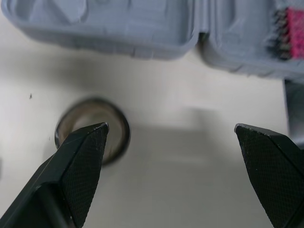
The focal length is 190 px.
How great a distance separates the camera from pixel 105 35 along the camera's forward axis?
0.373 feet

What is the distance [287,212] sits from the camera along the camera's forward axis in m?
0.063

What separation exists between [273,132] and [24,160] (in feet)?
0.423

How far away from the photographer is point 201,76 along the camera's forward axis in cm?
13.6

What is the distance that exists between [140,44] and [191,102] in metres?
0.051

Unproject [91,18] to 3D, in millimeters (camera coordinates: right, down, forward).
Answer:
(-41, -65, 128)

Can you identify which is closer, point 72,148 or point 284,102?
point 72,148

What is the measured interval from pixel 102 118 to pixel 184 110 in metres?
0.055

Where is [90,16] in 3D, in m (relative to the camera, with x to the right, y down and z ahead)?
(-0.042, -0.066, 0.128)

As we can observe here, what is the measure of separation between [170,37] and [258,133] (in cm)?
8.9

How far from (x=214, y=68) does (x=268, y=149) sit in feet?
0.265

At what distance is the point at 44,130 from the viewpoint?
0.109 meters

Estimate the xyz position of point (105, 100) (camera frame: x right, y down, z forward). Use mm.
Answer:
(-29, -8, 119)

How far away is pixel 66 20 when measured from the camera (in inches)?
4.82

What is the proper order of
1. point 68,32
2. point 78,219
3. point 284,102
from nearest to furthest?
point 78,219
point 68,32
point 284,102

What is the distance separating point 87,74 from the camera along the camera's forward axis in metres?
0.122

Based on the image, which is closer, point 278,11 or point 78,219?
point 78,219

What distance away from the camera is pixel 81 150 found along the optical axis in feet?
0.226

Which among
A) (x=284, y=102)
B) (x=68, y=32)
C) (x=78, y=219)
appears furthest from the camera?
(x=284, y=102)

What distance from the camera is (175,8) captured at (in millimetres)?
139

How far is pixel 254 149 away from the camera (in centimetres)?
8.4

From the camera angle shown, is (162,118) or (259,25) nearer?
(162,118)

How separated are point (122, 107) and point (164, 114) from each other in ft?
0.093
